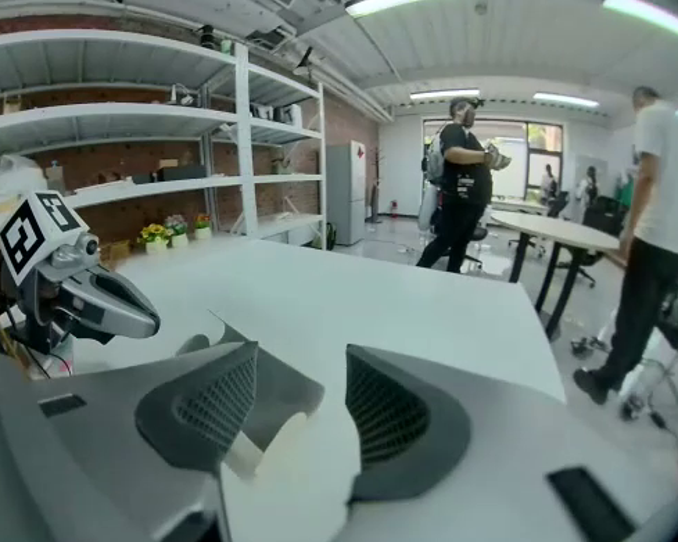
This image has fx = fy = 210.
Question: If I drew a straight line from point <481, 354> to point <230, 179>, how long would it be? Give it in cm. Roughly is fine.
Answer: About 142 cm.

Question: Compute the depth of point <379, 230> in camera coordinates. Give it in cm. Roughly is fine.
Answer: Roughly 418 cm from the viewpoint.

Question: From the camera, how far is point <200, 115>? Give it in cm. Roughly is fine.
Answer: Roughly 83 cm.

